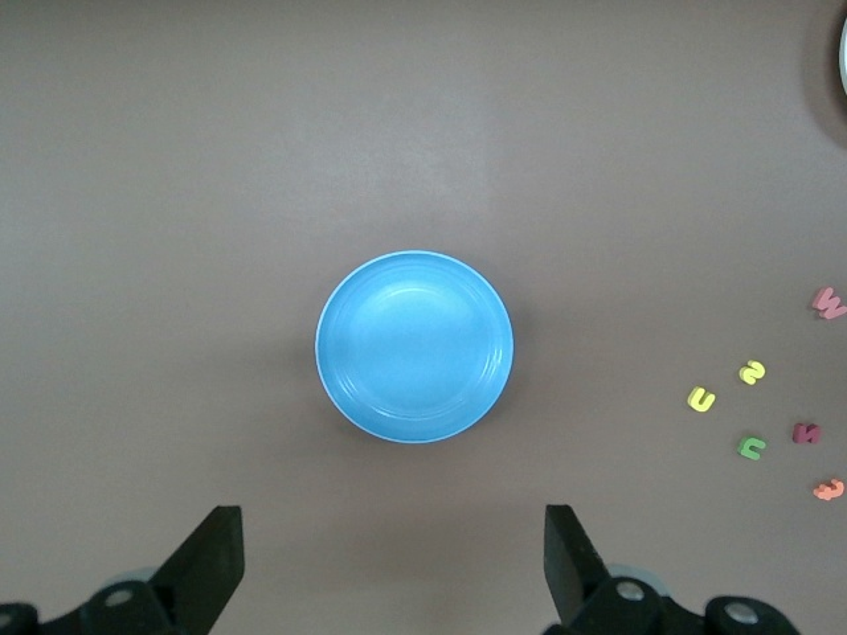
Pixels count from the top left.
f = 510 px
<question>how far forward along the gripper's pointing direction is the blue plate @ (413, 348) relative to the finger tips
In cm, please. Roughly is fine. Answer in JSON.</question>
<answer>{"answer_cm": 37}</answer>
